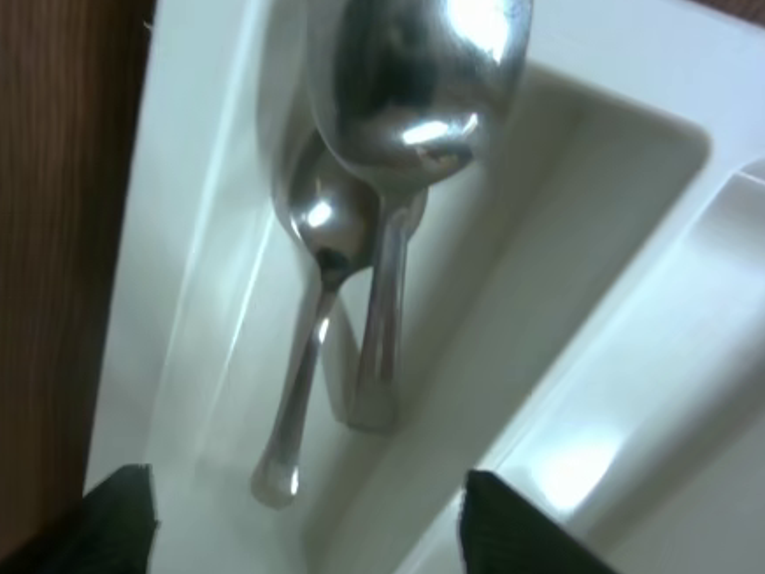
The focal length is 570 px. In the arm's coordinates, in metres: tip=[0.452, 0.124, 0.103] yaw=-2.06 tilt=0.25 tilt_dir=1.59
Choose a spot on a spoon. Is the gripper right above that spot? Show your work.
Spoon: at (332, 200)
Spot straight below the gripper: (371, 239)
Error right in the picture ≈ -0.012 m
Error up in the picture ≈ 0.012 m
Picture right, in the arm's axes = (cos(yaw), sin(yaw)) = (cos(-2.06), sin(-2.06)) = (-0.470, -0.883)
Picture up, in the arm's axes = (-sin(yaw), cos(yaw)) = (0.883, -0.470)
Move = error right * picture right + error up * picture up = -0.012 * (-0.470, -0.883) + 0.012 * (0.883, -0.470) = (0.016, 0.005) m
Goal = tip + move = (0.452, 0.124) + (0.016, 0.005) = (0.468, 0.129) m
Length of the move = sqrt(0.016^2 + 0.005^2) = 0.017 m
Lined up (within 0.02 m)? 0.017 < 0.02, so yes
